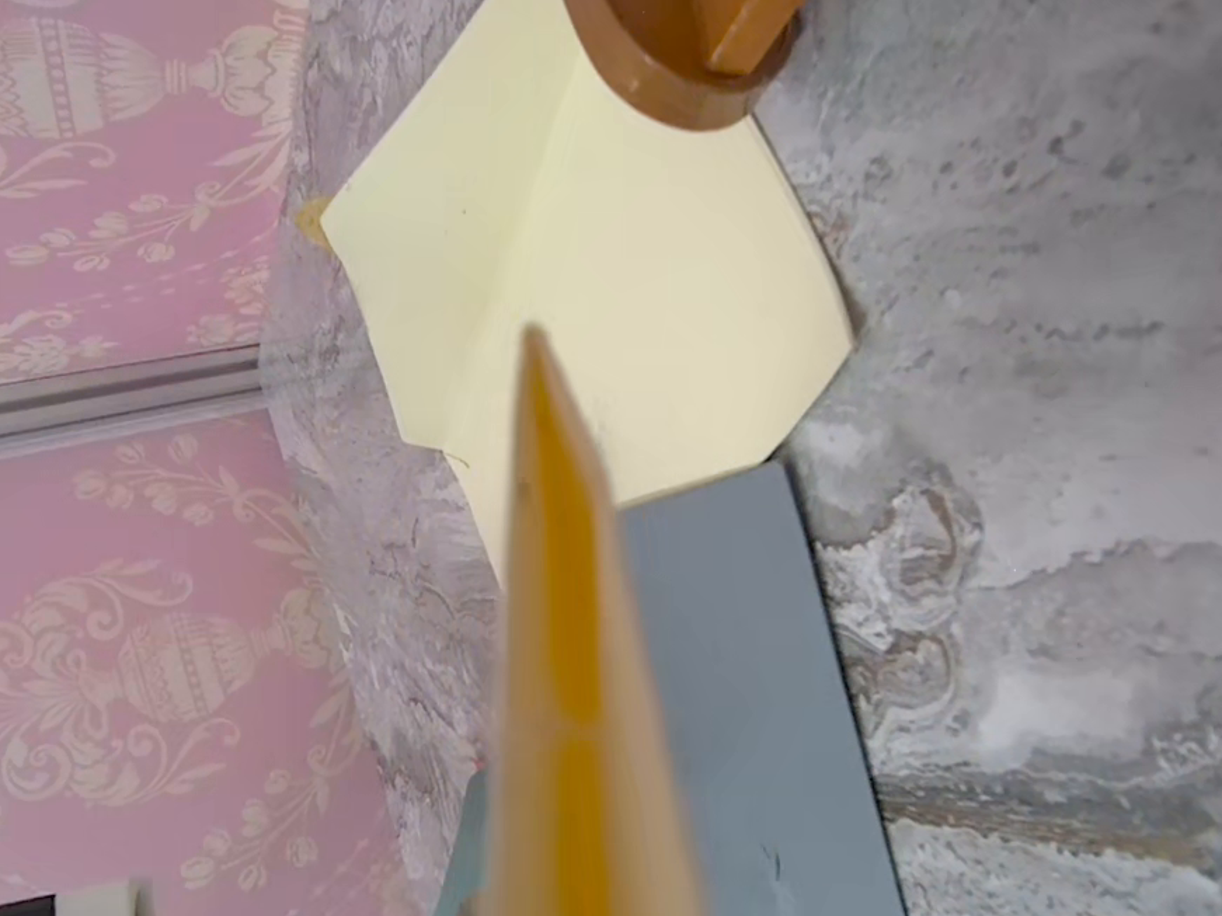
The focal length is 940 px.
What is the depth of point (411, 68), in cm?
33.9
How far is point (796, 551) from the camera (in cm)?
21.5
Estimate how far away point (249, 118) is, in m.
0.53
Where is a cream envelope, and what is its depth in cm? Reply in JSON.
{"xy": [526, 205], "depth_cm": 28.1}
